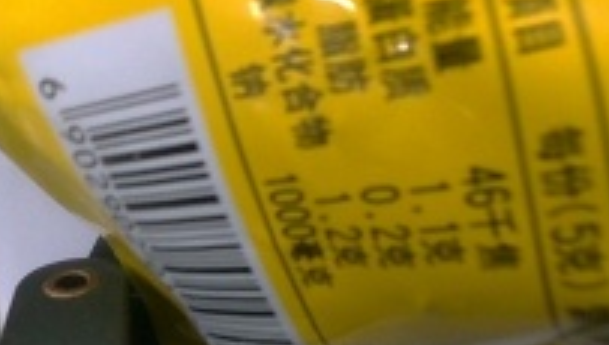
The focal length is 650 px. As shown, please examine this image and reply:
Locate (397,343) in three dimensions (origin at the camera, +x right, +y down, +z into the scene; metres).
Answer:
(0.009, 0.016, 0.062)

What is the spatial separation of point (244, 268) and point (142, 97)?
18 millimetres

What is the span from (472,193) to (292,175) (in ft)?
0.046

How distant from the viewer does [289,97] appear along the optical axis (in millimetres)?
50

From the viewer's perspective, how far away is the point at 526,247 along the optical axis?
0.051 metres

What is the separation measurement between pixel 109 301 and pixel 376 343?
3.3 centimetres

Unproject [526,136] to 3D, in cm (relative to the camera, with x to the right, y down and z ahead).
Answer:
(1.6, -0.3, 4.7)

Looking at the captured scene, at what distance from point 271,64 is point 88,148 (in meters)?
0.019

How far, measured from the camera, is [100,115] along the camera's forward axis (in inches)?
2.18

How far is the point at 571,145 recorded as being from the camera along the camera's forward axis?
0.046 metres

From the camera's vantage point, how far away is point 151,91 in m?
0.053

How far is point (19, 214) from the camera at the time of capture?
21.9 cm

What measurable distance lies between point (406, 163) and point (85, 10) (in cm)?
2.8

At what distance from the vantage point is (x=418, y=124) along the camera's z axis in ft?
0.160

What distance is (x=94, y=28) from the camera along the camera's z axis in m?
0.052

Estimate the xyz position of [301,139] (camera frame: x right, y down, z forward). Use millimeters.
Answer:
(0, -3, 51)

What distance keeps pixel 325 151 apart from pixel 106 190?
2.2 centimetres

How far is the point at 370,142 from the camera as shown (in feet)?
0.164
